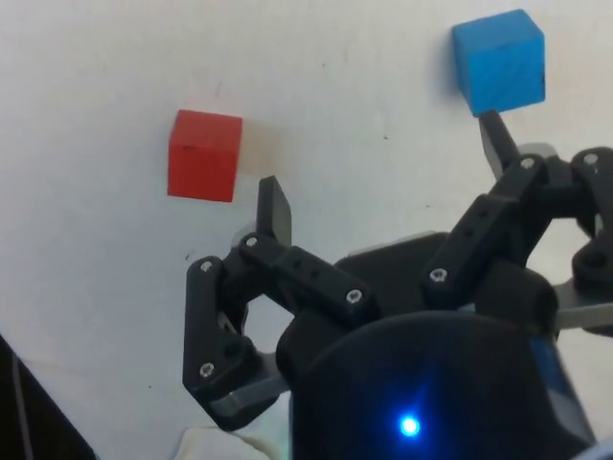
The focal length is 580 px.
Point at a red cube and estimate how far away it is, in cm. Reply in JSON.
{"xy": [205, 155], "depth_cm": 42.5}
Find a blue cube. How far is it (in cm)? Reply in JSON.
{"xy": [498, 62], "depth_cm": 38.4}
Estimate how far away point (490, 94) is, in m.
0.397
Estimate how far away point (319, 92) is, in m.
0.449
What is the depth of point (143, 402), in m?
0.700
